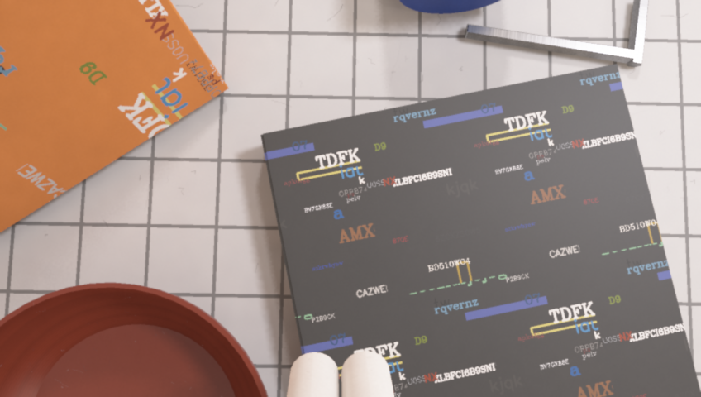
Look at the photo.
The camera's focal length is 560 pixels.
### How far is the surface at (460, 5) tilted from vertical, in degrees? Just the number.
0

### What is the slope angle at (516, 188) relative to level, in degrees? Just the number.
0

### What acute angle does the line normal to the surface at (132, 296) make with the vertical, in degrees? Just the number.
63

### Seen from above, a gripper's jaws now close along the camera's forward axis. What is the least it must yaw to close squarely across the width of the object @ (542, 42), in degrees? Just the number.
9

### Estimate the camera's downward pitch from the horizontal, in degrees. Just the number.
84

